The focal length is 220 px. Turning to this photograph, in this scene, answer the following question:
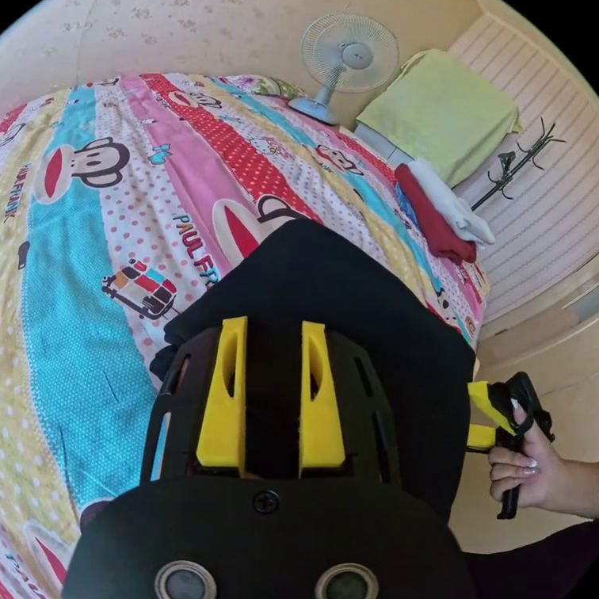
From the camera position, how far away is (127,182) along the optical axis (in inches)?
10.01

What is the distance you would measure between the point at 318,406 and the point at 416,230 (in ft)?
2.40

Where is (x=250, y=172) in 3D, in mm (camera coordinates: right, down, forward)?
(-89, -253, 401)

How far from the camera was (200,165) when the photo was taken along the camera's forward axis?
0.35 meters

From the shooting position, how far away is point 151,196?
27.0cm

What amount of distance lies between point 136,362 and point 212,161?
1.264 feet

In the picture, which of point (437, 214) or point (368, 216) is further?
point (437, 214)

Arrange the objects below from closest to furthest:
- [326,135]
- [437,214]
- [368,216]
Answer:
[368,216] → [437,214] → [326,135]

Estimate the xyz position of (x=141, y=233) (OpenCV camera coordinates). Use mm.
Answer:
(-195, -90, 233)

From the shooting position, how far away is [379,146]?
5.748 ft

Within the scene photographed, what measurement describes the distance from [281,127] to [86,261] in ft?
2.47

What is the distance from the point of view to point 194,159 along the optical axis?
1.144 ft

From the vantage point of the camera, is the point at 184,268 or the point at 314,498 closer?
the point at 314,498

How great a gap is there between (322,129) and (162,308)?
1051 mm

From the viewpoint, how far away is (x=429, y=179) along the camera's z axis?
67.2 cm

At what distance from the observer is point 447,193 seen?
24.78 inches

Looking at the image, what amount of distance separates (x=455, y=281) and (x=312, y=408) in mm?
749

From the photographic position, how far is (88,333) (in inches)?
5.77

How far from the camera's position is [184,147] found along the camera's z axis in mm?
358

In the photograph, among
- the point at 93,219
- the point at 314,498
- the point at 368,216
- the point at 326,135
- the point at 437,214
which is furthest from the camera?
the point at 326,135

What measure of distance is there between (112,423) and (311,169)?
601mm

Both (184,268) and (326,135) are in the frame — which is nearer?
(184,268)

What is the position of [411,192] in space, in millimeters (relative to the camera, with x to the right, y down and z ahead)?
(401, -387, 707)
